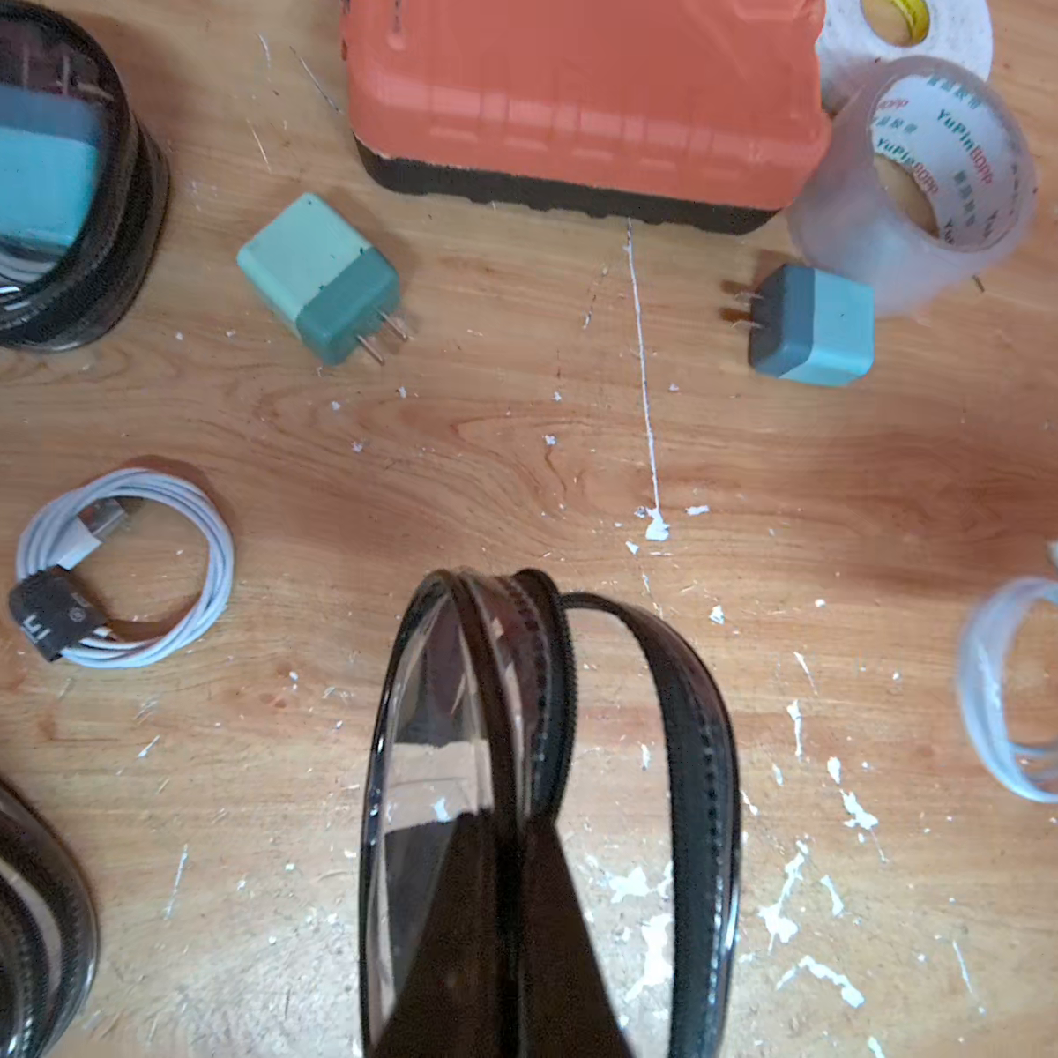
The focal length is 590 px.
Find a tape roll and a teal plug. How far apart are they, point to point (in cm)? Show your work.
Tape roll: pixel (940, 38), depth: about 31.4 cm
Teal plug: pixel (316, 270), depth: about 21.7 cm
Difference in the image plane: about 33.5 cm
Depth difference = 31.4 - 21.7 = 9.7 cm
Distance = sqrt(difference in the image plane^2 + depth difference^2) = sqrt(33.5^2 + 9.7^2) = 34.9 cm
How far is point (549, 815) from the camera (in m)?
0.094
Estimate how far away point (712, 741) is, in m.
0.107
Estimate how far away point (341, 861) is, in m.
0.215
